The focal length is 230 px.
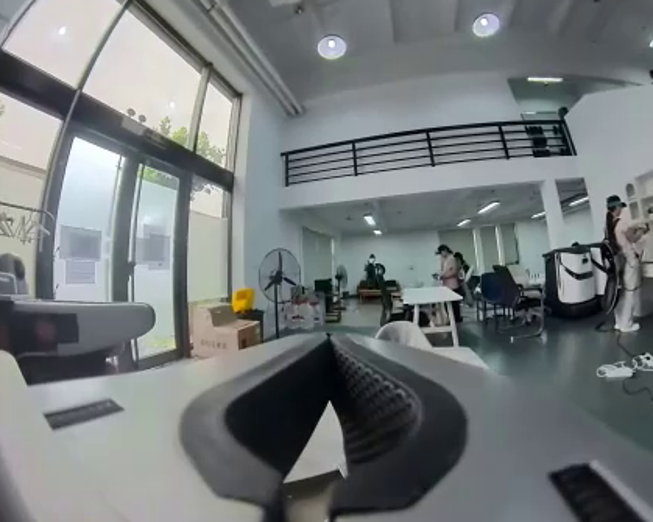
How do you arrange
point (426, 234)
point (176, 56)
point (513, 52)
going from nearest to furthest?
point (176, 56) → point (513, 52) → point (426, 234)

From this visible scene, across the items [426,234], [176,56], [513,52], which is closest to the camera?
[176,56]

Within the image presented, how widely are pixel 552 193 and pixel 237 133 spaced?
562.4 cm

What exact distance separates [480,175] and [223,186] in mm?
4214

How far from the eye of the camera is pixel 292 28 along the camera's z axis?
10.558ft

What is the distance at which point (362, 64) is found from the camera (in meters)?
3.983

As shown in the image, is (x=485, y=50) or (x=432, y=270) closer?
(x=485, y=50)

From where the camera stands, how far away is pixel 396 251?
681.4cm

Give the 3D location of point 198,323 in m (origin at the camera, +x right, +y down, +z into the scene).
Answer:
(-1.525, 0.781, 2.665)

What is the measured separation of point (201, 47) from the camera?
240.6 cm

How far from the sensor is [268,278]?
3126 millimetres

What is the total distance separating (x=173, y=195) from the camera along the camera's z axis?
2599mm

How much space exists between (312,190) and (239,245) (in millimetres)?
1769

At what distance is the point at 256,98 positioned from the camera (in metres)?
3.631

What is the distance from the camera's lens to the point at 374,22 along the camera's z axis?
3.124 meters

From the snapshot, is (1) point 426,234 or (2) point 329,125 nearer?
(2) point 329,125

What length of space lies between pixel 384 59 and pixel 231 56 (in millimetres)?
3173

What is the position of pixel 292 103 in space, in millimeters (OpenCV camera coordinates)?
(-770, -3325, 4294)

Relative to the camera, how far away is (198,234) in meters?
3.041

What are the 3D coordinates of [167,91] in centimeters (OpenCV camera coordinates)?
(-217.1, -216.0, 228.9)

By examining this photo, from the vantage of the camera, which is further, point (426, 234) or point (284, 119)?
point (426, 234)

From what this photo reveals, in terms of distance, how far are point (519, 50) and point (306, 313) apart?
22.606 ft

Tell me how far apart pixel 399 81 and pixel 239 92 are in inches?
127.07
